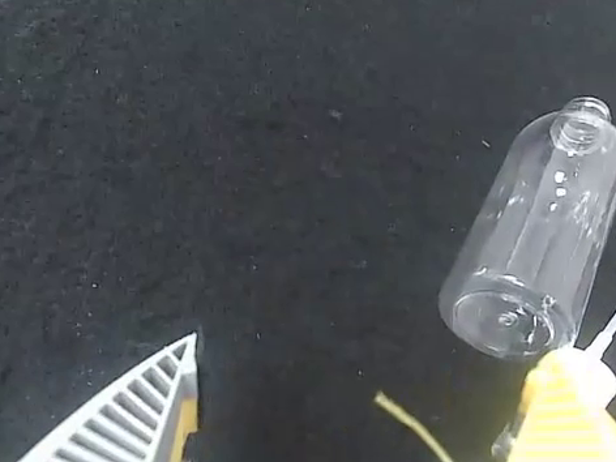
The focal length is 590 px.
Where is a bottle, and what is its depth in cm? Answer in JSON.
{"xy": [516, 289], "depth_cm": 17.3}
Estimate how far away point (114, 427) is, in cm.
10.6
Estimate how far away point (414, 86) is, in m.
0.262
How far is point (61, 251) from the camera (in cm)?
19.4
